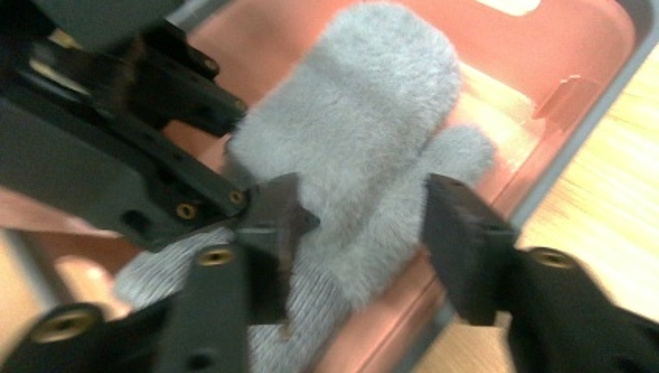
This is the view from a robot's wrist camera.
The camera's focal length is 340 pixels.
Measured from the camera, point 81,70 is 0.095 meters away.
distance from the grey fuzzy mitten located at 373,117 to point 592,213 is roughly 0.138 meters
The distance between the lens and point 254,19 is 0.210 meters.
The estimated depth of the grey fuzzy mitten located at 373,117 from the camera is 0.184 meters.
